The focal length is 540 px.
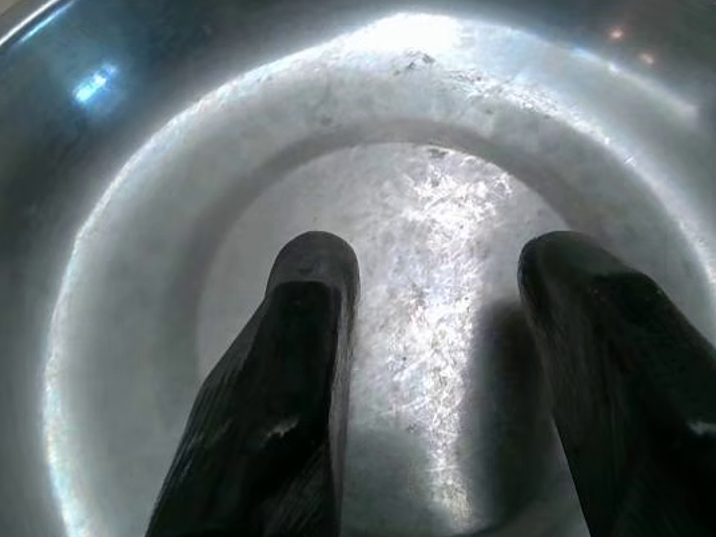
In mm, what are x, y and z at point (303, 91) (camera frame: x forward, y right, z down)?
(134, -14, -44)

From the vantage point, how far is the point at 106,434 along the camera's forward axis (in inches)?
4.37

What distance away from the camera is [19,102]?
0.354ft

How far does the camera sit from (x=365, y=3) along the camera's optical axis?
0.124 m

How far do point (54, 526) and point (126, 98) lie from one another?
85mm

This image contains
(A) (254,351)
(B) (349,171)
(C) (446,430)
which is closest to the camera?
(A) (254,351)

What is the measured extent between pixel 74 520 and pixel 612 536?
87mm

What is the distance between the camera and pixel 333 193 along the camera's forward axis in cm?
12.8

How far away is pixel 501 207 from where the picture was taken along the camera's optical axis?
0.396ft

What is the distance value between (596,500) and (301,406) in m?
0.040

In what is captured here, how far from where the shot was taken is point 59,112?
0.113 metres

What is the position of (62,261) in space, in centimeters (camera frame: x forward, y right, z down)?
(11.6, -6.4, -0.2)

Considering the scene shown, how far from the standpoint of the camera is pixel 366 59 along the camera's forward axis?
0.129 meters

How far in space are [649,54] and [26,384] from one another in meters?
0.148

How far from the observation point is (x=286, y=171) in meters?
0.134

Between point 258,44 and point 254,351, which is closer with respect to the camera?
point 254,351

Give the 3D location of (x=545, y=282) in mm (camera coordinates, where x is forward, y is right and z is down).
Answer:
(85, 30, 2)

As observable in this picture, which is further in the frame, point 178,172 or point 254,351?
point 178,172

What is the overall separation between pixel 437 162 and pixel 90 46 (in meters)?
0.078

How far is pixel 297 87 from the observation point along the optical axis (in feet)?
0.439

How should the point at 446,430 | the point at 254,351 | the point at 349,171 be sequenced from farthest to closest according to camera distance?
the point at 349,171, the point at 446,430, the point at 254,351

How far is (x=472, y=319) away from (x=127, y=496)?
0.077 meters

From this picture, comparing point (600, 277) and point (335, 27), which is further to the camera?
point (335, 27)
